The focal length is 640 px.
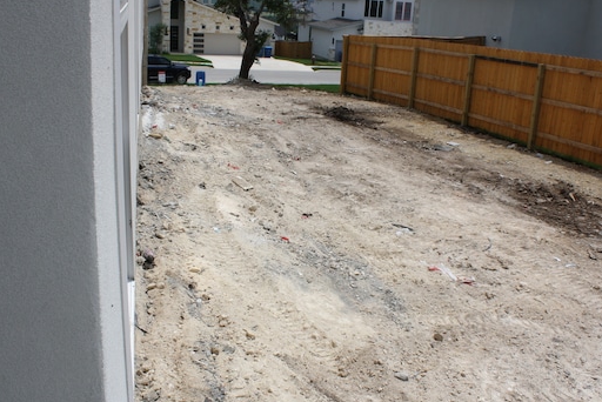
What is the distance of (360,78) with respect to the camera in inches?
831

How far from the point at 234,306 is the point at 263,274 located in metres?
0.79

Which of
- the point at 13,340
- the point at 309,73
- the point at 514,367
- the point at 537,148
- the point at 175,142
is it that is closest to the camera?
the point at 13,340

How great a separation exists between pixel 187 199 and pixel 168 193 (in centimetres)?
27

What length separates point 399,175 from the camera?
11088mm

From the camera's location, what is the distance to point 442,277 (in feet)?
23.9

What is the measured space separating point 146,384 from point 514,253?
5.27m

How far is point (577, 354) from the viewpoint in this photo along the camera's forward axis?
5.89 meters

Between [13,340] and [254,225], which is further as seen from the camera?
[254,225]

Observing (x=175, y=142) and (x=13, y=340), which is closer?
(x=13, y=340)

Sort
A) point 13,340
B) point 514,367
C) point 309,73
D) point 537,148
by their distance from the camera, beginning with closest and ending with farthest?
1. point 13,340
2. point 514,367
3. point 537,148
4. point 309,73

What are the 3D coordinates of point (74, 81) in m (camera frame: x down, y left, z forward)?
(-0.40, 0.76, 2.16)

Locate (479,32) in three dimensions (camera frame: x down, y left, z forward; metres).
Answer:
(-6.22, -6.57, 23.76)

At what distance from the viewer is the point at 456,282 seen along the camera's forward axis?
23.6 ft

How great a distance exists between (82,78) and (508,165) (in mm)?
11440

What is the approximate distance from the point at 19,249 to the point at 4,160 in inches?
12.5

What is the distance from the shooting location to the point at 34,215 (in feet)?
7.32

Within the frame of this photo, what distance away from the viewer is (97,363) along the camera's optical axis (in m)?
2.37

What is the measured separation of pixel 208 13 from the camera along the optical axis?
60147 millimetres

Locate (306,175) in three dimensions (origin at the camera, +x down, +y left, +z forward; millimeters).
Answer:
(-417, -87, 10614)

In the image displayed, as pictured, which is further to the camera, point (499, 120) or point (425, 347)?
point (499, 120)

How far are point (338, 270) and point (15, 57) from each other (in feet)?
17.6

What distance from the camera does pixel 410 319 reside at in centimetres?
631
